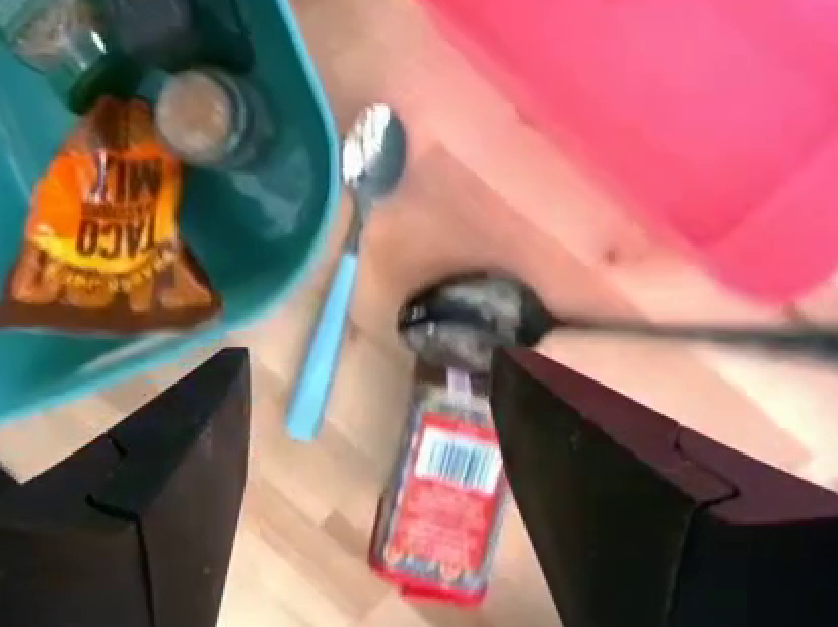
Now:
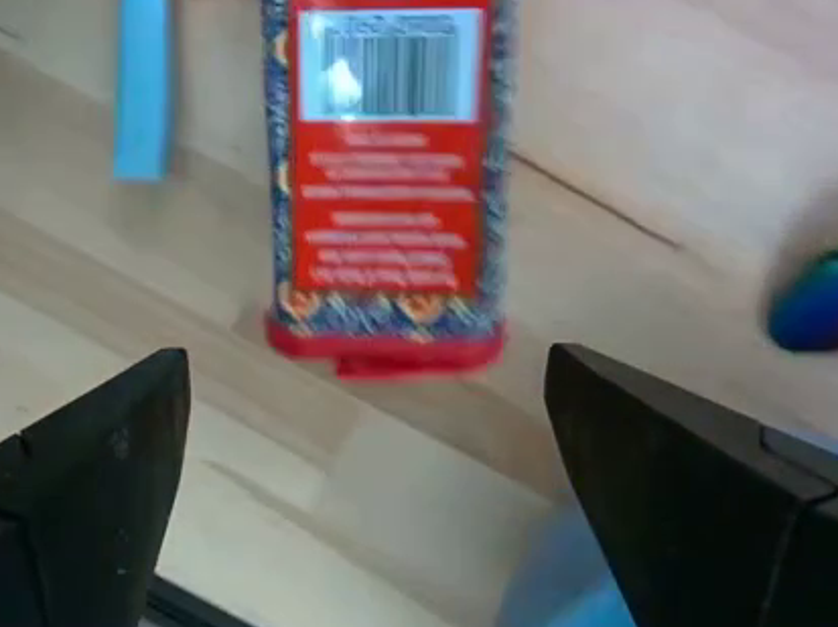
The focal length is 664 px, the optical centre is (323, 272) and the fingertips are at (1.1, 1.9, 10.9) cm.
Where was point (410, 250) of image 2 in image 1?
[451, 545]
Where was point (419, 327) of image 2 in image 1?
[446, 582]
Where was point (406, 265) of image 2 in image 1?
[447, 552]
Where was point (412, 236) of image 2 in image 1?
[453, 539]
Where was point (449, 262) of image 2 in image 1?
[467, 556]
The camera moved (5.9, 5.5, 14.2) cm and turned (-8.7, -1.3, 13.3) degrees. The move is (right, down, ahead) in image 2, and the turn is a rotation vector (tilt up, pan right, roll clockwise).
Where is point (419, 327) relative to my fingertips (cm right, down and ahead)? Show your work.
In image 1: (446, 582)
Lens distortion: small
Corrected for the turn = (446, 582) rotated by (8.7, 1.3, -13.3) degrees = (508, 433)
Parallax in y = 433 - 327 = 106 px
Pixels from centre = 433 - 272 = 161 px
Depth = (focal length * move down - pixels from centre * move ahead) / parallax = (664 * 5.5 - 161 * 14.2) / 106 = (3652 - 2286.2) / 106 = 1365.8 / 106 = 12.9 cm
Right of the camera = (x - centre x) * depth / focal length = (419 - 323) * 12.9 / 664 = 1.9 cm
Down from the camera = (y - centre y) * depth / focal length = (327 - 272) * 12.9 / 664 = 1.1 cm
From the fingertips = (right, down, depth) - fingertips = (1.9, 1.1, 12.9) - (1.1, 1.9, 10.9) = (0.8, -0.8, 2.0) cm
Between the fingers? no
